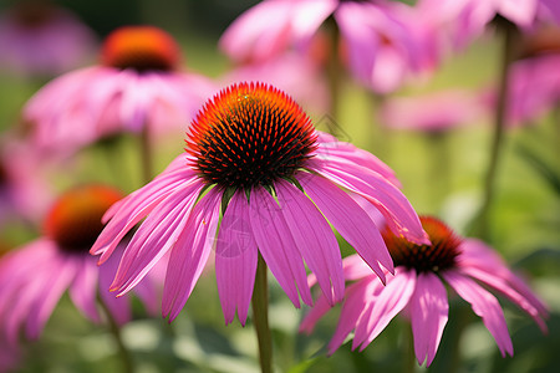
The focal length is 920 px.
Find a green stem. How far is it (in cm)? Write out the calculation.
Location: (497, 132)
Opposite edges: (482, 236), (509, 23)
Size in pixels = sqrt((509 - 482)^2 + (236 - 23)^2) = 215 px
True size: about 8.0 cm
Depth = focal length * true size / size in pixels = 920 * 8.0 / 215 = 34.2 cm
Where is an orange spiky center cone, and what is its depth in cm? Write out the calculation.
Location: (250, 137)
Opposite edges: (187, 147), (312, 127)
Size in pixels = sqrt((312 - 187)^2 + (147 - 127)^2) = 127 px
True size: about 3.7 cm
Depth = focal length * true size / size in pixels = 920 * 3.7 / 127 = 26.8 cm
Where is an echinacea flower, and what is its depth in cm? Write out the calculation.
Location: (255, 205)
Opposite edges: (98, 238), (392, 183)
Size in pixels = sqrt((392 - 98)^2 + (238 - 183)^2) = 299 px
True size: about 8.1 cm
Depth = focal length * true size / size in pixels = 920 * 8.1 / 299 = 24.9 cm
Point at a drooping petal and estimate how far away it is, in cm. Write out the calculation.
Location: (235, 259)
Opposite edges: (232, 321), (237, 192)
Size in pixels = sqrt((237 - 232)^2 + (321 - 192)^2) = 129 px
True size: about 3.3 cm
Depth = focal length * true size / size in pixels = 920 * 3.3 / 129 = 23.5 cm
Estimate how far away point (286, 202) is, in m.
0.246
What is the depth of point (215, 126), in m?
0.268
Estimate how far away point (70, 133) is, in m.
0.460
